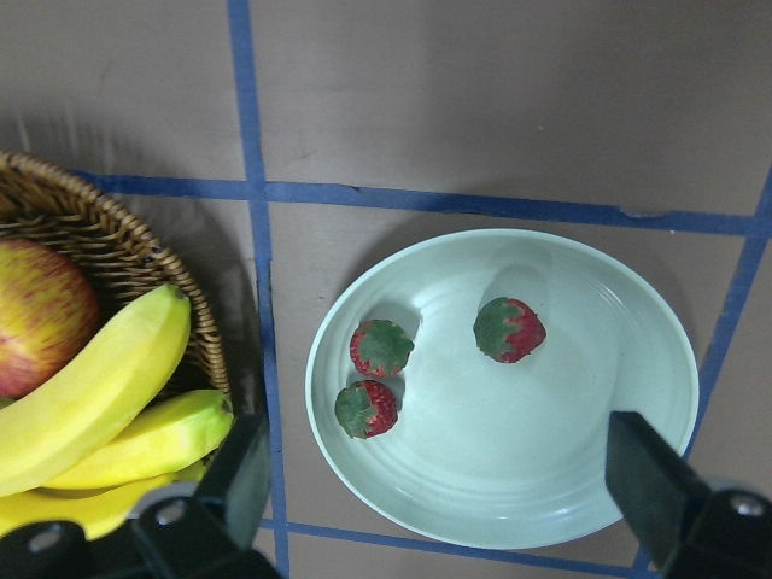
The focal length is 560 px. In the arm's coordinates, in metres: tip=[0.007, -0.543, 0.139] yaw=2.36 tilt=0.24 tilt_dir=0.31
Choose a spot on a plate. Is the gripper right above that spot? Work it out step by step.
Plate: at (489, 461)
Going straight down, the gripper lands at: (453, 265)
Gap right in the image ≈ 0.023 m
Gap up in the image ≈ -0.127 m
Image right, in the arm's axes = (cos(yaw), sin(yaw)) = (cos(2.36), sin(2.36)) = (-0.710, 0.704)
Image up, in the arm's axes = (-sin(yaw), cos(yaw)) = (-0.704, -0.710)
Move = gap right × image right + gap up × image up = 0.023 × (-0.710, 0.704) + (-0.127) × (-0.704, -0.710) = (0.073, 0.106) m
Goal = tip + move = (0.007, -0.543) + (0.073, 0.106) = (0.080, -0.437) m
Distance to move = √(0.073² + 0.106²) = 0.129 m
Lined up (within 0.02 m)? 0.129 ≥ 0.02, so no
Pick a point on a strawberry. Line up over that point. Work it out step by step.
Strawberry: at (366, 404)
Going straight down, the gripper lands at: (453, 265)
Gap right in the image ≈ -0.043 m
Gap up in the image ≈ -0.073 m
Image right, in the arm's axes = (cos(yaw), sin(yaw)) = (cos(2.36), sin(2.36)) = (-0.710, 0.704)
Image up, in the arm's axes = (-sin(yaw), cos(yaw)) = (-0.704, -0.710)
Move = gap right × image right + gap up × image up = -0.043 × (-0.710, 0.704) + (-0.073) × (-0.704, -0.710) = (0.082, 0.022) m
Goal = tip + move = (0.007, -0.543) + (0.082, 0.022) = (0.089, -0.521) m
Distance to move = √(0.082² + 0.022²) = 0.085 m
Lined up before the move (within 0.02 m)? 0.085 ≥ 0.02, so no
